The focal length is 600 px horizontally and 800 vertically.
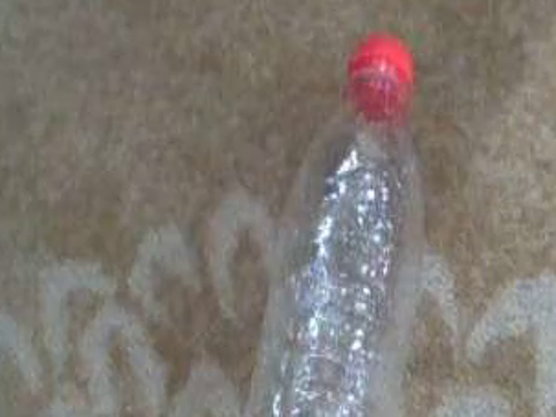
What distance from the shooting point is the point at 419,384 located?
27.0cm

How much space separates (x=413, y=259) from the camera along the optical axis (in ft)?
0.787

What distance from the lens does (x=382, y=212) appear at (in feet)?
0.775

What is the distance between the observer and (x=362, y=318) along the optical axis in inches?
8.59

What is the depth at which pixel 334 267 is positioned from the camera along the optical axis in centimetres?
22.3

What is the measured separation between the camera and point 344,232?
0.230 metres

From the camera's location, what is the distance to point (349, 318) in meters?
0.217
